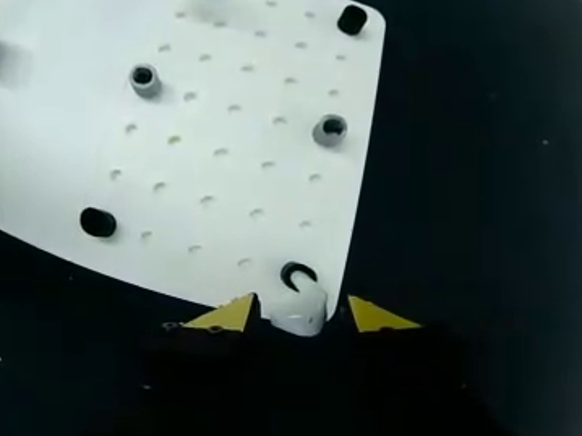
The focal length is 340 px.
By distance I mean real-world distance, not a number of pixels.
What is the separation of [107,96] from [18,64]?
0.199ft

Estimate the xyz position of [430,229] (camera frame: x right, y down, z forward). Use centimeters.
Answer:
(6.8, 0.7, 15.7)

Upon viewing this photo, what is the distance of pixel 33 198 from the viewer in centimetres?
11.7

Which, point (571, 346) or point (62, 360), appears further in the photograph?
point (571, 346)

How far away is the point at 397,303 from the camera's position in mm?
151

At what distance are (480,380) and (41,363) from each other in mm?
227

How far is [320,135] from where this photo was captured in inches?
5.31

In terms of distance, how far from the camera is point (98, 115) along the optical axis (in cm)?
12.4

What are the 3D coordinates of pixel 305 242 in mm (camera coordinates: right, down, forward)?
(6, 10, 138)

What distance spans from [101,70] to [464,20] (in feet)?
0.71

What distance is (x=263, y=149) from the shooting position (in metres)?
0.14

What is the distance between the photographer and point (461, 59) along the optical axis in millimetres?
171

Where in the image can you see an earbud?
(299,308)

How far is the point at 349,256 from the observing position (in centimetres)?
14.8

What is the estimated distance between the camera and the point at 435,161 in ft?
0.53

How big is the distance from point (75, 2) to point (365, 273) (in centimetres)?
19.7

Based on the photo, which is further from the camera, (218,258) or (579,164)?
(579,164)
